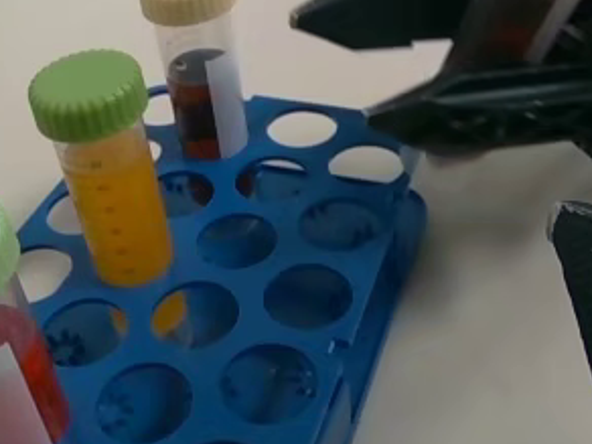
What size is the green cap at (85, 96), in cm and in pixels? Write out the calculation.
Actual span ≈ 3.3 cm
Opposite edges: (32, 112), (143, 79)
Apparent span = √((143 − 32)² + (112 − 79)²) = 116 px
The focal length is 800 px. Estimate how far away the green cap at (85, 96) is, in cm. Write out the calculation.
Distance from the camera = focal length × actual span / apparent span = 800 × 3.3 / 116 = 22.8 cm
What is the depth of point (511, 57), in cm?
26.0
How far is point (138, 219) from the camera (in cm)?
25.0
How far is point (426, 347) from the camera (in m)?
0.279
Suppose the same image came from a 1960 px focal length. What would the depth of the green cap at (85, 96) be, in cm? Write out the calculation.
Distance from the camera = focal length × actual span / apparent span = 1960 × 3.3 / 116 = 55.8 cm
